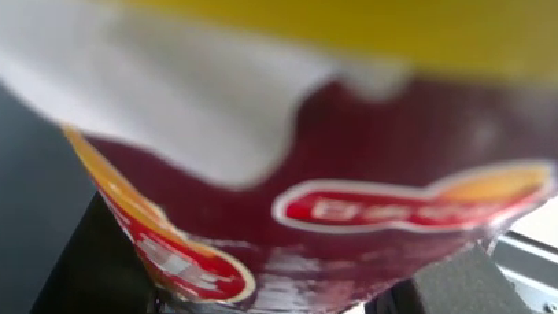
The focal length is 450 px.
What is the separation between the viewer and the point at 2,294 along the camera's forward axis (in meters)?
0.204

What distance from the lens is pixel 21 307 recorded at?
20.5 cm

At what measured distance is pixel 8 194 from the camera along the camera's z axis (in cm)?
23.0

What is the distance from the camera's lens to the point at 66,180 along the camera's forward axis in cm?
24.4
